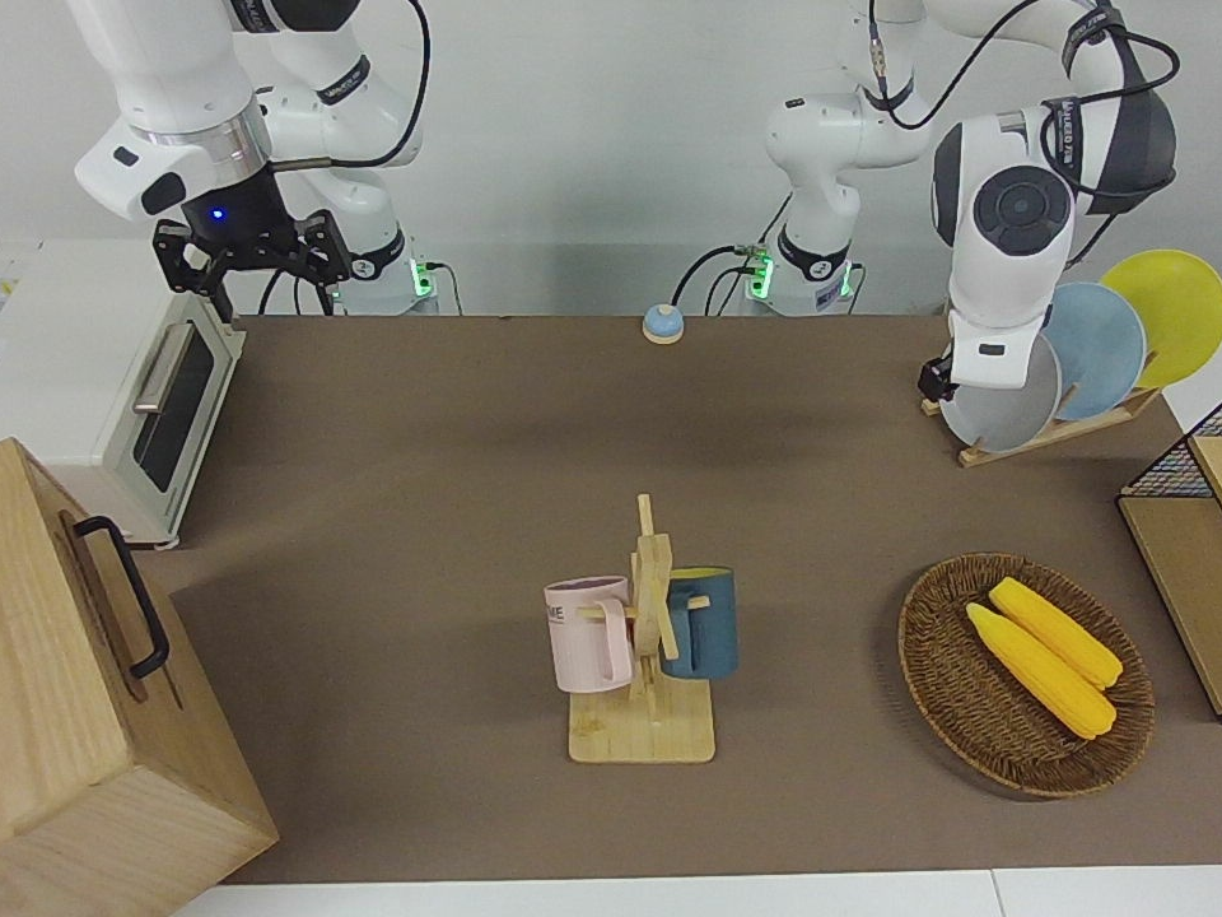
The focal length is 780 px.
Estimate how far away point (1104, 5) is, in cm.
68.4
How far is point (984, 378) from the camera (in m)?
0.74
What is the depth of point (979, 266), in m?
0.65
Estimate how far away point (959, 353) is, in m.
0.74
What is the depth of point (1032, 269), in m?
0.63
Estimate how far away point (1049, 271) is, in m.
0.64
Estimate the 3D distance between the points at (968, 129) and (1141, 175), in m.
0.14
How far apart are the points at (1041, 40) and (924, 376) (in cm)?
33.7
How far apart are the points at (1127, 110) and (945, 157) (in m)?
0.14
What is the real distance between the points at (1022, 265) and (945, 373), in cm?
22.5
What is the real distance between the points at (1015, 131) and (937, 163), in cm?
6.4
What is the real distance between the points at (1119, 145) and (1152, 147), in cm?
2.4
